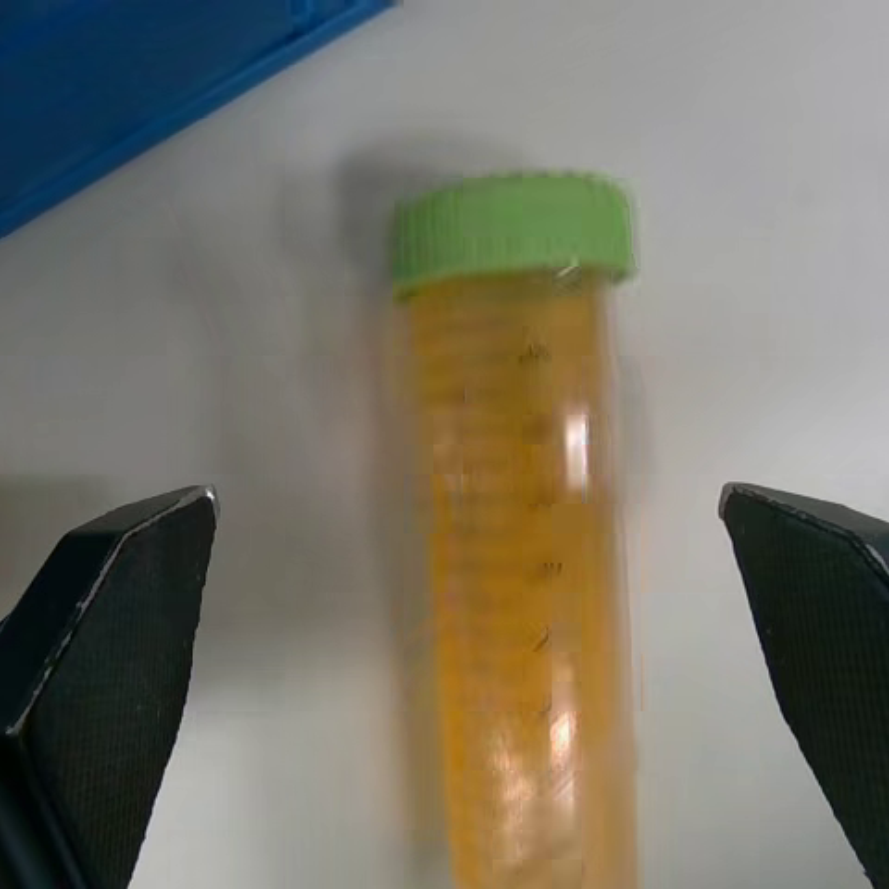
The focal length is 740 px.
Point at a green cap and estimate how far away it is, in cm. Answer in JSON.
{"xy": [525, 221], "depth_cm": 9.7}
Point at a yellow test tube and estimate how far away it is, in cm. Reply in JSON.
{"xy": [508, 260], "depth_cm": 9.7}
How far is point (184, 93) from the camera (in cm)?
11.8
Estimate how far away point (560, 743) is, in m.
0.104
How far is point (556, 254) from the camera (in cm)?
9.7
